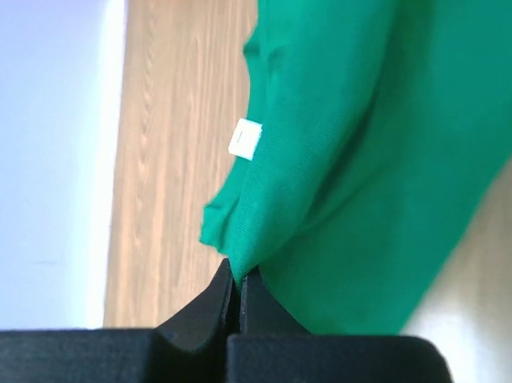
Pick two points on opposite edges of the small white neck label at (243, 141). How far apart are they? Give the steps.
Actual span ≈ 3.4 cm
Edges: (239, 155), (251, 121)
Apparent span = sqrt((251 - 239)^2 + (155 - 121)^2) = 36 px
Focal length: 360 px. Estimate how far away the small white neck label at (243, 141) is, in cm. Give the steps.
Depth = focal length * actual span / apparent span = 360 * 3.4 / 36 = 34.0 cm
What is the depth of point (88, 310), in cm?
49.8
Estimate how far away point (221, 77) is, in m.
0.364
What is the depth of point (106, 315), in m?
0.475
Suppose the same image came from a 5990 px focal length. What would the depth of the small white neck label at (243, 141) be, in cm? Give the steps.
Depth = focal length * actual span / apparent span = 5990 * 3.4 / 36 = 565.7 cm
